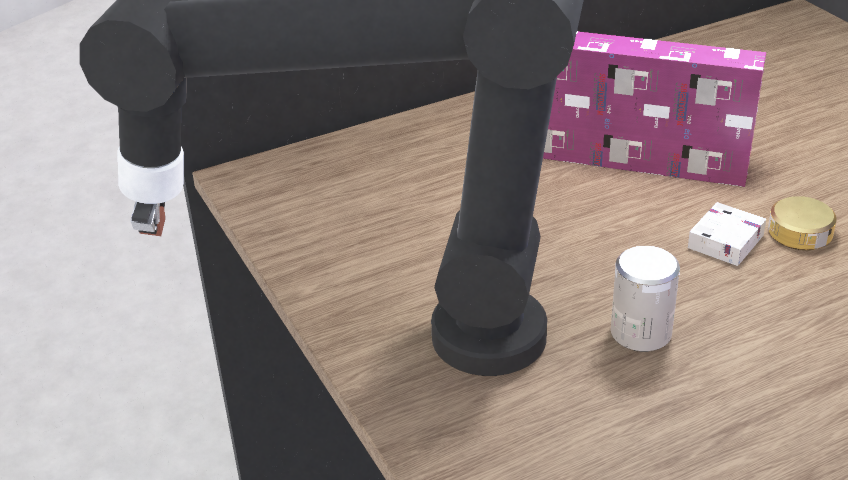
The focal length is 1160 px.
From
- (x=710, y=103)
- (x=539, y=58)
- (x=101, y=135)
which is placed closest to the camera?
(x=539, y=58)

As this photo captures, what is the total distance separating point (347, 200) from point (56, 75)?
269.7cm

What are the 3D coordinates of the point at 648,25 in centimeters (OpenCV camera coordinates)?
(39.8, -38.0, 205.1)

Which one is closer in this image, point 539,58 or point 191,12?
point 539,58

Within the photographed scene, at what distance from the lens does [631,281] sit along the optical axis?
1333 millimetres

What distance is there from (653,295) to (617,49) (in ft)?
1.43

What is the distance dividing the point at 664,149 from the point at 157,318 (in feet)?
5.49

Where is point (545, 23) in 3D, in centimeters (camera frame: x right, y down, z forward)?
(11.5, -20.5, 109.5)

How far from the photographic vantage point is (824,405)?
1308mm

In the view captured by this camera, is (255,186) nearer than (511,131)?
No

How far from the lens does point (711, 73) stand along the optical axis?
158.1 cm

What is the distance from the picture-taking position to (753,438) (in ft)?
4.17

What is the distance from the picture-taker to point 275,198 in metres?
1.69

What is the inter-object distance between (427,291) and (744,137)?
1.662 ft

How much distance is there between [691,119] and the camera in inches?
64.21

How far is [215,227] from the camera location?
1846 millimetres

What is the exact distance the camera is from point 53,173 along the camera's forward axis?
3.53 metres
